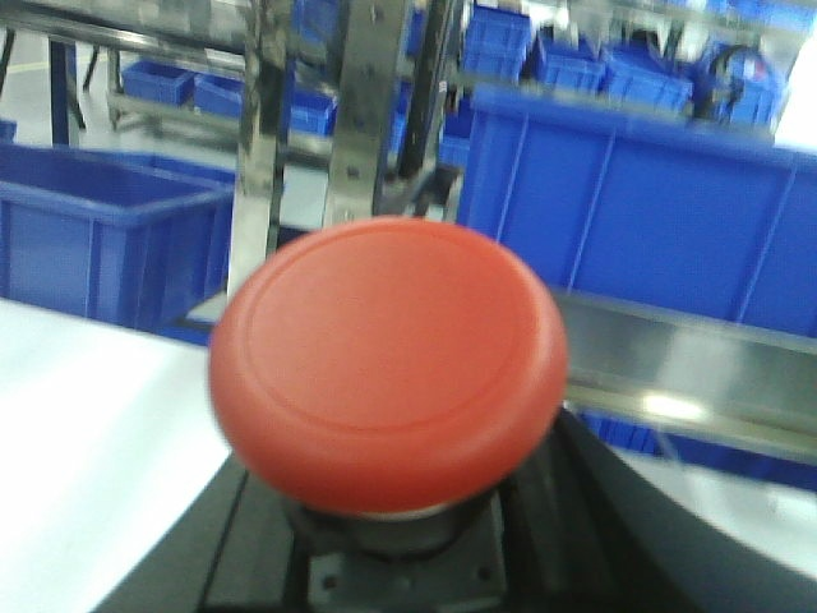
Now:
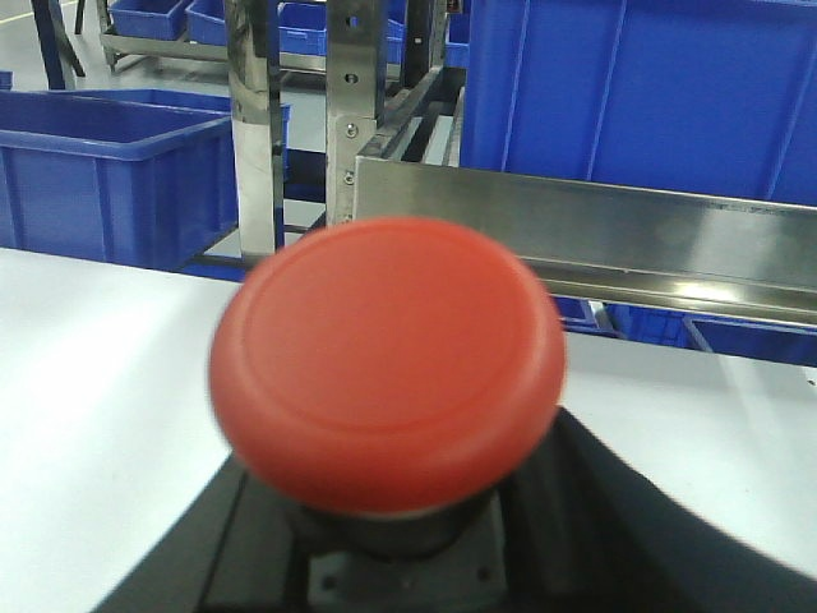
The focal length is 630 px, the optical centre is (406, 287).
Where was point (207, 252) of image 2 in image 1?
[188, 316]
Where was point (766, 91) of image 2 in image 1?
[737, 228]
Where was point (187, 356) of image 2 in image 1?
[158, 428]
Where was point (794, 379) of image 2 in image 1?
[756, 503]
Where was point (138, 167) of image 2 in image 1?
[134, 233]
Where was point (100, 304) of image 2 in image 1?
[76, 365]
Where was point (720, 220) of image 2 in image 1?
[690, 342]
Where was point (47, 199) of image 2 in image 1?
[39, 255]
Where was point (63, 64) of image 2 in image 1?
[69, 120]
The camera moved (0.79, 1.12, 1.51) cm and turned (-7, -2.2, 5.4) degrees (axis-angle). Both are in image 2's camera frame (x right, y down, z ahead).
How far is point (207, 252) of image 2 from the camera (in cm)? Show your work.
Match in image 1: (188, 316)
Lens distortion: small
With the camera's turn undone = (188, 316) rotated by (7, 2.2, -5.4) degrees = (215, 258)
Shift in x = 215 − 207 = 8 px, too small to triangulate
Estimated depth ≈ 92.1 cm
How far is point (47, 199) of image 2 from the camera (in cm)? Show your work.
Match in image 1: (39, 255)
Lens distortion: small
With the camera's turn undone = (39, 255) rotated by (7, 2.2, -5.4) degrees = (62, 212)
Shift in x = 62 − 47 = 15 px
Pixels from centre = 62 − 406 = -344 px
Depth = (focal length × move right − pixels from centre × move ahead) ÷ shift = (630 × 0.79 − (-344) × 1.51) ÷ 15 = (497.7 − (-519.44)) ÷ 15 = 1017.14 ÷ 15 = 67.8 cm
